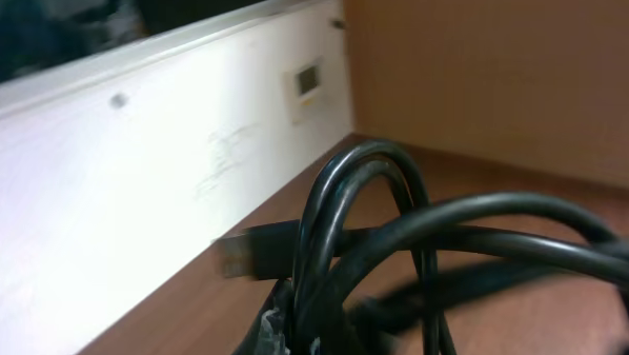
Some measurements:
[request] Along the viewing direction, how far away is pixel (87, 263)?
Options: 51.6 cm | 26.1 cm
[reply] 51.6 cm
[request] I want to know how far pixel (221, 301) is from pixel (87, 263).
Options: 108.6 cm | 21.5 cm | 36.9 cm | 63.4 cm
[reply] 21.5 cm
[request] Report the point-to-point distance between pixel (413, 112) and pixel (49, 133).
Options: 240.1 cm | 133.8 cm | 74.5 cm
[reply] 74.5 cm
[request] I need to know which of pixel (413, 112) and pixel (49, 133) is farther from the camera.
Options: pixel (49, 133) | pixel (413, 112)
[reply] pixel (413, 112)
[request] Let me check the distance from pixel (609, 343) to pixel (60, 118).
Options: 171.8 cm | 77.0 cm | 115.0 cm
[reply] 77.0 cm
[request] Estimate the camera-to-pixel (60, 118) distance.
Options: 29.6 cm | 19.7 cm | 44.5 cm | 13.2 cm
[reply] 44.5 cm
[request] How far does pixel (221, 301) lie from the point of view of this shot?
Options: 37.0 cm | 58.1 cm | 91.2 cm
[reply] 58.1 cm
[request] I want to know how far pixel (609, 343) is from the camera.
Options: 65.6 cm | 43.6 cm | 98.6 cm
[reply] 43.6 cm
